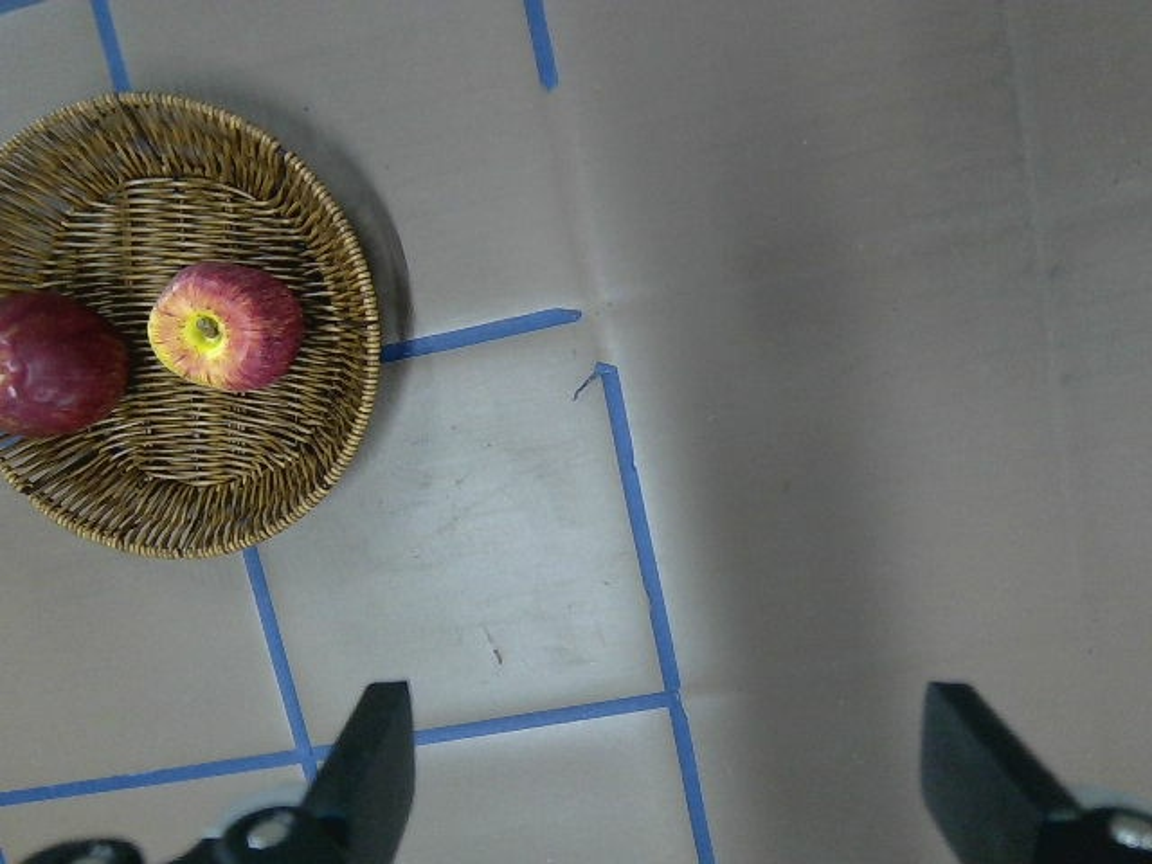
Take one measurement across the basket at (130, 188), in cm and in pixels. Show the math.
Actual size: about 24.7 cm
Opposite edges: (190, 101), (190, 557)
Size in the image = 557 - 101 = 456 px
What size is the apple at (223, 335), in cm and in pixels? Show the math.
Actual size: about 6.4 cm
Opposite edges: (213, 387), (238, 266)
Size in the image = sqrt((238 - 213)^2 + (387 - 266)^2) = 124 px
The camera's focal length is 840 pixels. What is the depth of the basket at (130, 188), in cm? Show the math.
Distance = focal length * actual size / size in the image = 840 * 24.7 / 456 = 45.5 cm
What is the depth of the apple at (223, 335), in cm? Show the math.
Distance = focal length * actual size / size in the image = 840 * 6.4 / 124 = 43.4 cm
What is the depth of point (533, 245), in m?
0.470
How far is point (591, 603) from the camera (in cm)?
50.5
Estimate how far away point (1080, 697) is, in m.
0.489
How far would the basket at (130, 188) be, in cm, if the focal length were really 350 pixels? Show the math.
Distance = focal length * actual size / size in the image = 350 * 24.7 / 456 = 19.0 cm
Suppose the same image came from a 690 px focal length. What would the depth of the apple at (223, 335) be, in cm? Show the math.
Distance = focal length * actual size / size in the image = 690 * 6.4 / 124 = 35.6 cm
